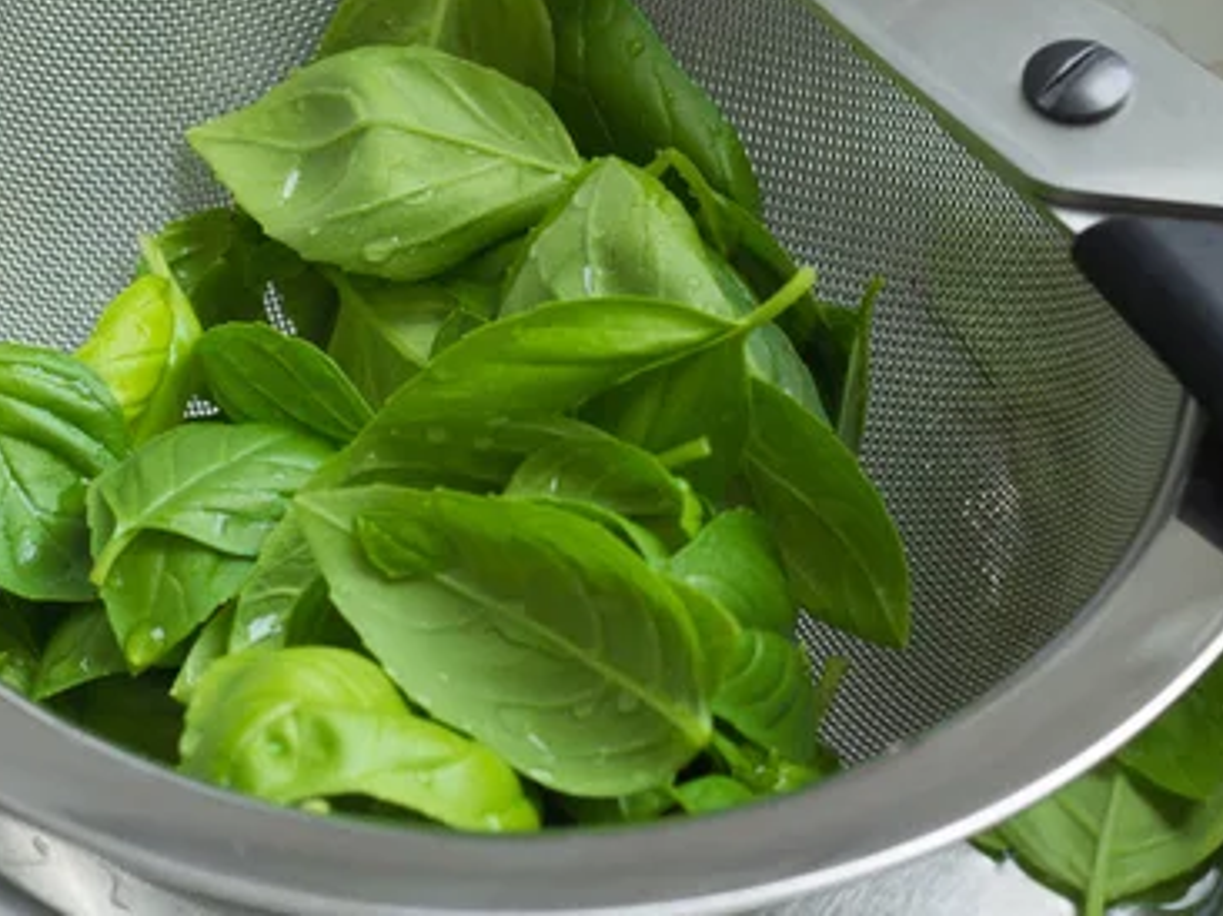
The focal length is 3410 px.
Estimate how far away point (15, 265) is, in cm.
43.4
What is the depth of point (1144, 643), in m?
0.34
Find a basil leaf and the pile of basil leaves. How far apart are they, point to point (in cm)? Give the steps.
Basil leaf: at (559, 356), depth ≈ 37.0 cm
Pile of basil leaves: at (439, 429), depth ≈ 37.5 cm
Offset across the image ≈ 1.6 cm
Depth offset = 37.5 - 37.0 = 0.5 cm
Straight-line distance = √(offset across the image² + depth offset²) = √(1.6² + 0.5²) = 1.7 cm
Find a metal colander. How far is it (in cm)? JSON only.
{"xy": [235, 1], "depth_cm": 44.3}
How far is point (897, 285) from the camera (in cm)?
43.6
